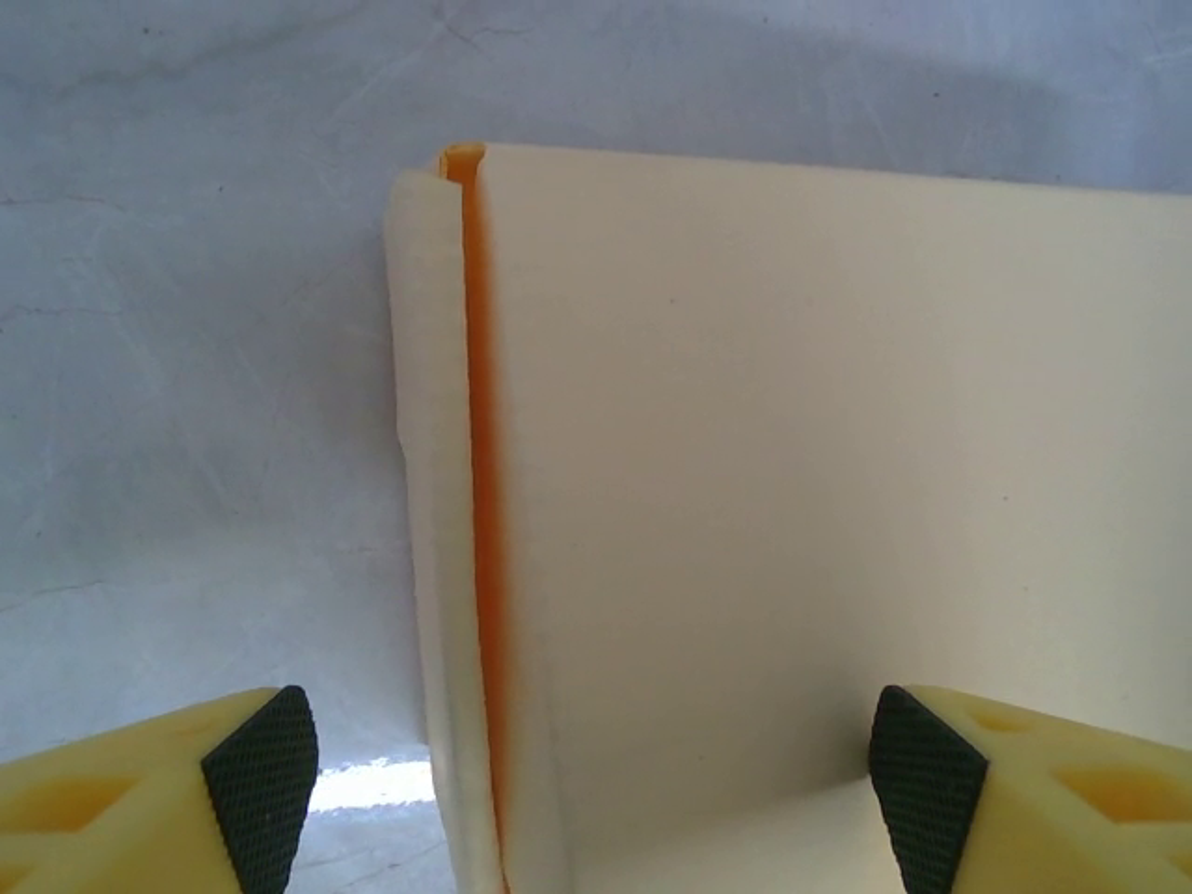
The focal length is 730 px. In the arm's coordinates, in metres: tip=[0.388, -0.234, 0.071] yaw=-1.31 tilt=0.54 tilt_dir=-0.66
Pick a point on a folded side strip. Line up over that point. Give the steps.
Folded side strip: pixel (447, 522)
Spot straight below the gripper: (591, 726)
Error right in the picture ≈ -0.015 m
Error up in the picture ≈ 0.026 m
Picture right, in the arm's axes = (cos(yaw), sin(yaw)) = (cos(-1.31), sin(-1.31)) = (0.258, -0.966)
Picture up, in the arm's axes = (-sin(yaw), cos(yaw)) = (0.966, 0.258)
Move = error right * picture right + error up * picture up = -0.015 * (0.258, -0.966) + 0.026 * (0.966, 0.258) = (0.021, 0.021) m
Goal = tip + move = (0.388, -0.234) + (0.021, 0.021) = (0.409, -0.213) m
Length of the move = sqrt(0.021^2 + 0.021^2) = 0.030 m
Lined up already (within 0.02 m)? 0.030 >= 0.02, so no
